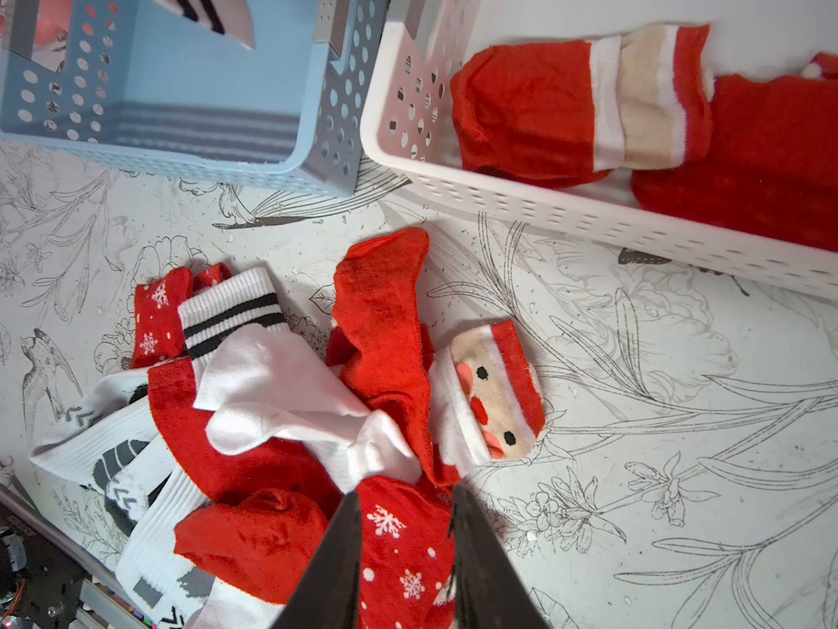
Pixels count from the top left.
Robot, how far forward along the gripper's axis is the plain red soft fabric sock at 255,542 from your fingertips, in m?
0.065 meters.
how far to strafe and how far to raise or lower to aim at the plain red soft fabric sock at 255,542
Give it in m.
Left: 0.088 meters, down: 0.116 meters.
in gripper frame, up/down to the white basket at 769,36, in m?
Up: 0.126 meters.
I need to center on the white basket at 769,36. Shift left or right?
Right.
